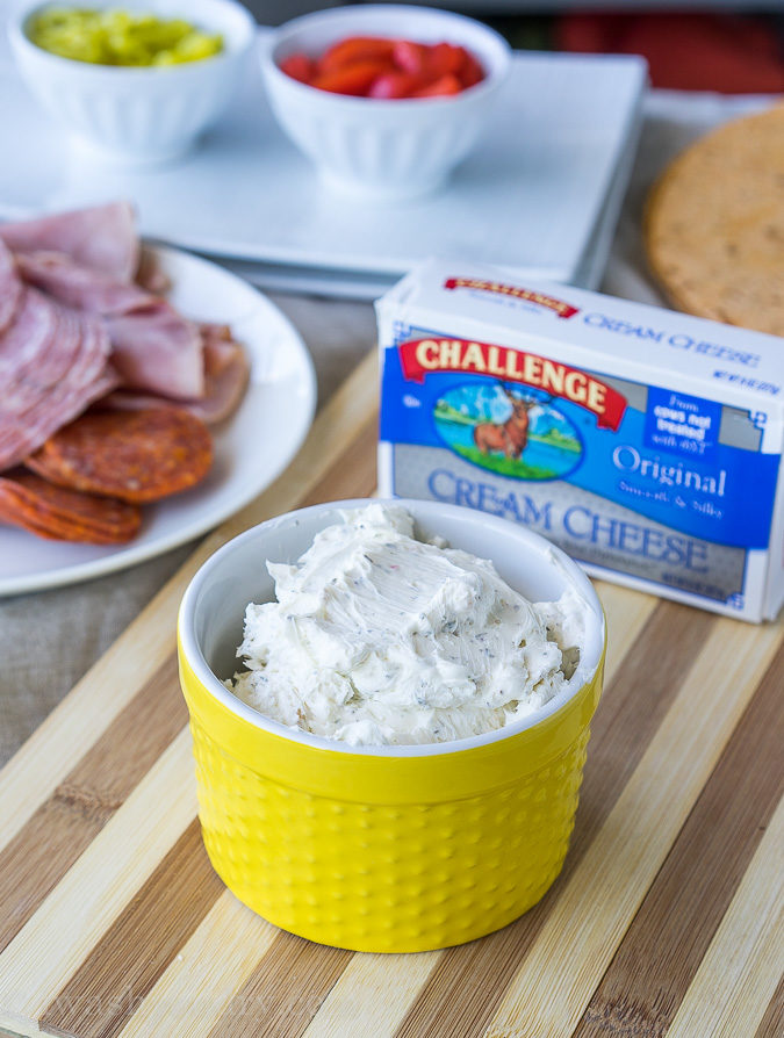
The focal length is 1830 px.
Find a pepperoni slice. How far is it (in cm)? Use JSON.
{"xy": [127, 454], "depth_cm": 51.2}
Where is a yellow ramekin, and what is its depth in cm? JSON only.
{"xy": [383, 800], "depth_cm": 37.9}
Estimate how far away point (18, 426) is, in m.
0.51
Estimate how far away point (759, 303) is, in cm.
59.1
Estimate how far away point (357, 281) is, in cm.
62.1
